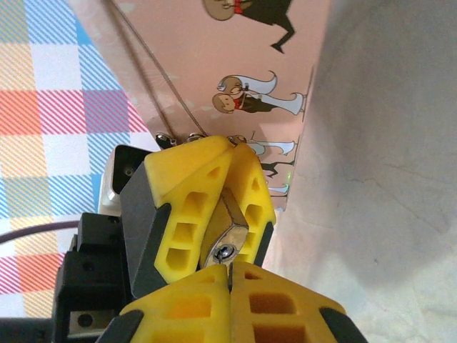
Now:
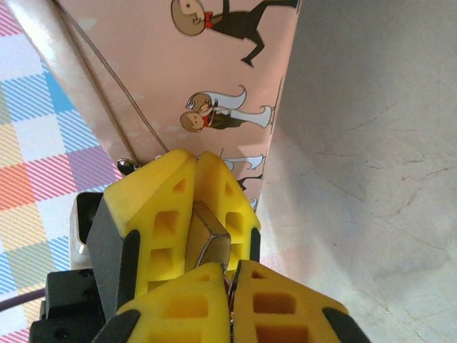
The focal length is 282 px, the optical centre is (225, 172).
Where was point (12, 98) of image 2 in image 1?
[33, 17]
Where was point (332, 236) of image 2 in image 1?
[374, 252]
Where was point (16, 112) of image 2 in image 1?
[35, 33]
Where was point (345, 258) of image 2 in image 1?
[385, 277]
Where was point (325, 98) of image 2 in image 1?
[427, 110]
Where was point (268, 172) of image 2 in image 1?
[304, 164]
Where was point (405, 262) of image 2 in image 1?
out of view
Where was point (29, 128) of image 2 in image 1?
[47, 54]
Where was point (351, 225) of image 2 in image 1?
[410, 250]
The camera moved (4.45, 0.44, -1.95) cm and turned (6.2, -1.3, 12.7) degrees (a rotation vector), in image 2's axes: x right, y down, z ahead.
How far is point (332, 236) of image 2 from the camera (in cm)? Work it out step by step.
Same point in image 1: (374, 252)
Lens distortion: small
With the camera's turn undone = (374, 252) rotated by (-6.2, 1.3, -12.7) degrees = (405, 250)
Disparity in x = 405 − 332 = 73 px
Pixels from centre = 405 − 225 = 180 px
Depth = (focal length × move right − pixels from centre × move ahead) / disparity = (282 × 4.45 − 180 × (-1.95)) / 73 = (1254.9 − (-351)) / 73 = 1605.9 / 73 = 22.0 cm
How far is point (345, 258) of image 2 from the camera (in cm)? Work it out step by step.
Same point in image 1: (385, 277)
Lens distortion: small
With the camera's turn undone = (385, 277) rotated by (-6.2, 1.3, -12.7) degrees = (424, 273)
Disparity in x = 424 − 345 = 79 px
Pixels from centre = 424 − 225 = 199 px
Depth = (focal length × move right − pixels from centre × move ahead) / disparity = (282 × 4.45 − 199 × (-1.95)) / 79 = (1254.9 − (-388.05)) / 79 = 1642.95 / 79 = 20.8 cm
